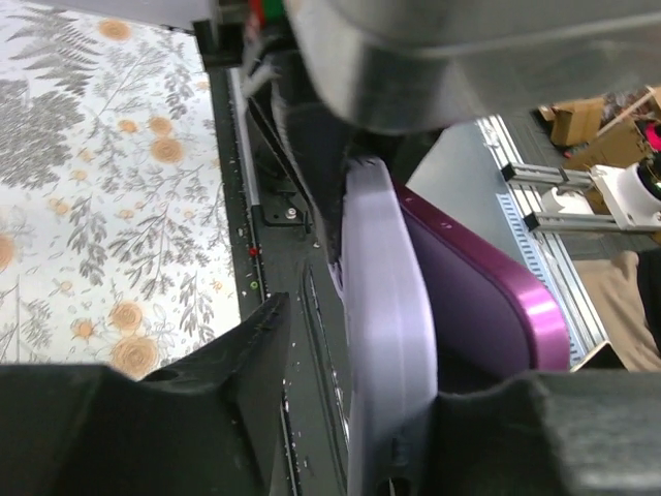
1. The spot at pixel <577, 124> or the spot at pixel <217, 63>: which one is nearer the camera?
The spot at pixel <217, 63> is nearer.
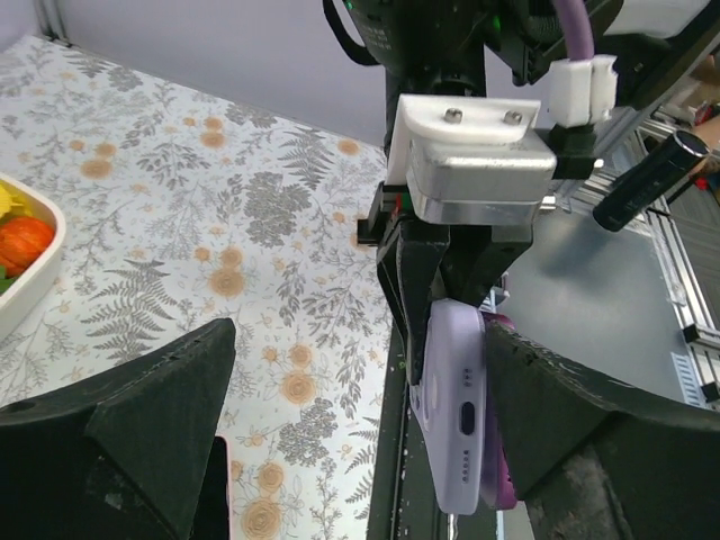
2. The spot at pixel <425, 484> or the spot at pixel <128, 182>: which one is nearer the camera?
The spot at pixel <425, 484> is nearer.
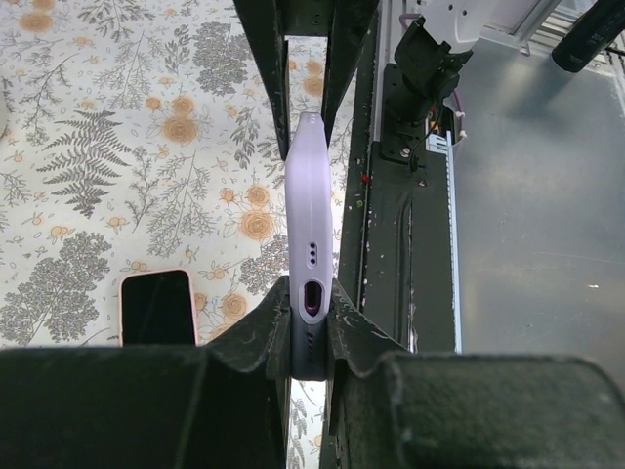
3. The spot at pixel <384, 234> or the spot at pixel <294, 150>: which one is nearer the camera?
The spot at pixel <294, 150> is nearer.
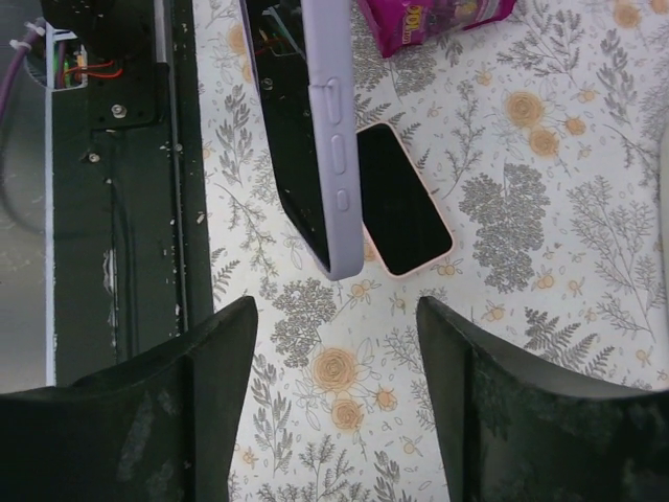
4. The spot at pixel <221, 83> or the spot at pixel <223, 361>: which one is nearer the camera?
The spot at pixel <223, 361> is nearer.
